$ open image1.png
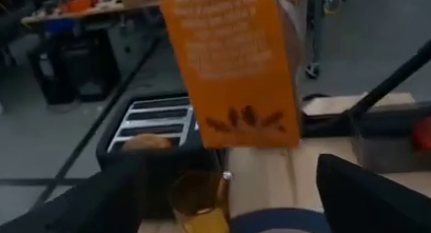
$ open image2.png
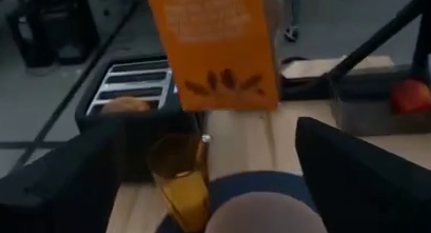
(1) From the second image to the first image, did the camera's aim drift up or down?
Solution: Up.
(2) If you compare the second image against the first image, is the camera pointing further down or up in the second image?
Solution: Down.
